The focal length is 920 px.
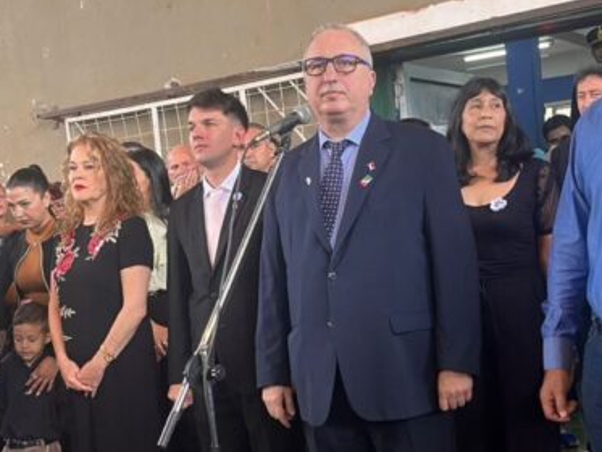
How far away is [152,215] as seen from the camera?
14.1 ft

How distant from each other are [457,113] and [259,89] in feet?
10.6

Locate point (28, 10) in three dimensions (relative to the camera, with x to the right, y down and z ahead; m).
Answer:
(-2.32, -1.83, 7.79)

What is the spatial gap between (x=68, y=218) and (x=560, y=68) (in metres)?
5.51

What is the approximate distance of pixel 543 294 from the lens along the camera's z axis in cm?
316

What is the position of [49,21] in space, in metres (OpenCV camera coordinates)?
(-2.10, -1.70, 7.65)

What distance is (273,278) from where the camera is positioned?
2.80 m

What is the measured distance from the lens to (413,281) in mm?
2515

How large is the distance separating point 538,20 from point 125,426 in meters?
3.21

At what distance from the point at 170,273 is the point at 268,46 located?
3.38 metres

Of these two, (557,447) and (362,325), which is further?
(557,447)

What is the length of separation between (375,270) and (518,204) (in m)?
0.84

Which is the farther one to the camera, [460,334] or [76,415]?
[76,415]

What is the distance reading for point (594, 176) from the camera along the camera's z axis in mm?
2332

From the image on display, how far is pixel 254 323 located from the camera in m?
3.05

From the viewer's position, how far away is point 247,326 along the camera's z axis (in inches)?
120

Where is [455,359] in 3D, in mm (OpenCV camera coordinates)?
(416, 358, 2467)

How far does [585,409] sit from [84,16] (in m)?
6.01

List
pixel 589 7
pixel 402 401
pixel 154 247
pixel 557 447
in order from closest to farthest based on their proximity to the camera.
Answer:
pixel 402 401, pixel 557 447, pixel 154 247, pixel 589 7

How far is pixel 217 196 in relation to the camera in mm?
3153

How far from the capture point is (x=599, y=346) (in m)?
2.30

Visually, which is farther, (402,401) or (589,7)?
(589,7)

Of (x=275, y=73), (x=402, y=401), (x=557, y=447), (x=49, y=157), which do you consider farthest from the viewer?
(x=49, y=157)
